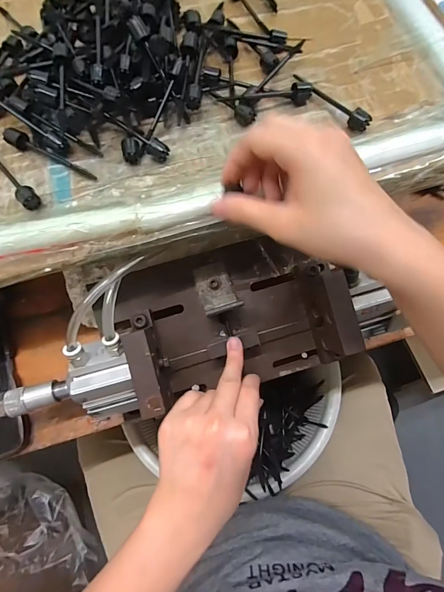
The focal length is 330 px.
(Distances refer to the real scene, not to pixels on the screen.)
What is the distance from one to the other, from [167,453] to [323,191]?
0.665 ft

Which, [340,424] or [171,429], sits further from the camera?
[340,424]

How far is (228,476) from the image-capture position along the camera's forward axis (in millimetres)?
223

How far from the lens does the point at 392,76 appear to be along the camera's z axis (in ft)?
1.03

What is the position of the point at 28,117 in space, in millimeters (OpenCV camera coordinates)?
(-168, -156, 285)

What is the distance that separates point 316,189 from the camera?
183 millimetres

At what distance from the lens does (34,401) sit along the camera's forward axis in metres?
0.29

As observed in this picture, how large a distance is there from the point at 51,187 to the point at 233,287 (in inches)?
7.42

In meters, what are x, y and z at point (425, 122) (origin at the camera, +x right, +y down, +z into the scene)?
(0.177, -0.151, 0.285)

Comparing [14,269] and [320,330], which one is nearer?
[14,269]

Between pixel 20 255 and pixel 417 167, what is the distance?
330mm

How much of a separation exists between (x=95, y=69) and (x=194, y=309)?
0.23 m

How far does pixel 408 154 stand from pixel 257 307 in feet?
0.62

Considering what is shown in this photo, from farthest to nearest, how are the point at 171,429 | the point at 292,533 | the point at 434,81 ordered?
the point at 292,533 > the point at 434,81 > the point at 171,429

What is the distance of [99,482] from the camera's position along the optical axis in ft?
1.78

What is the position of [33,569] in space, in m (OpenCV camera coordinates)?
(-0.335, 0.485, 0.580)

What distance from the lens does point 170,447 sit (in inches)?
9.21

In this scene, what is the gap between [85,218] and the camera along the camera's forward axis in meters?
0.25

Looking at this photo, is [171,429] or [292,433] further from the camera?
[292,433]

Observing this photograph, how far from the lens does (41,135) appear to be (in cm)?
28.3

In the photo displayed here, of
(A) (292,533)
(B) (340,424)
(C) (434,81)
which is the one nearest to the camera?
(C) (434,81)

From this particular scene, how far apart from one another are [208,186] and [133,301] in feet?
0.46

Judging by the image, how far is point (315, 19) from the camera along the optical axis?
0.34m
